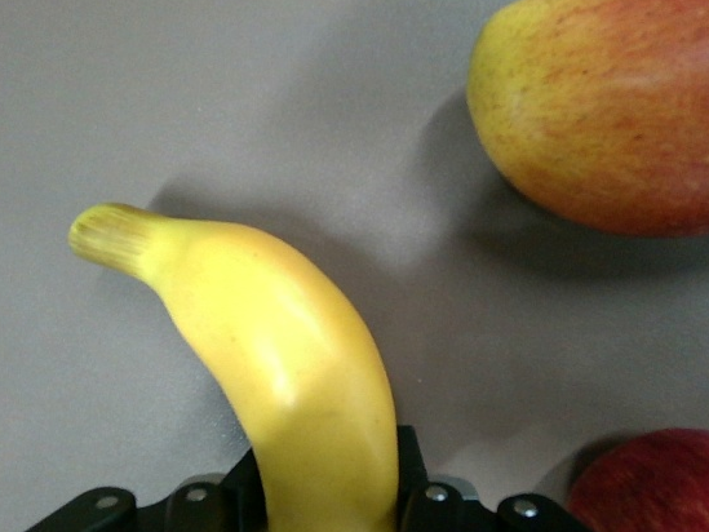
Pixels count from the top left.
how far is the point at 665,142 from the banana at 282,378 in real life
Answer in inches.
approx. 3.7 inches
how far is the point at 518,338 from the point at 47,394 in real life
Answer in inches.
approx. 6.3 inches
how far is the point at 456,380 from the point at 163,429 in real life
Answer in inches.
approx. 3.9 inches
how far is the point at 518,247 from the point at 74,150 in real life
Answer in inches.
approx. 5.7 inches
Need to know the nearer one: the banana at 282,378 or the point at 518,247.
the banana at 282,378
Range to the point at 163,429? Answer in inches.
approx. 6.7 inches
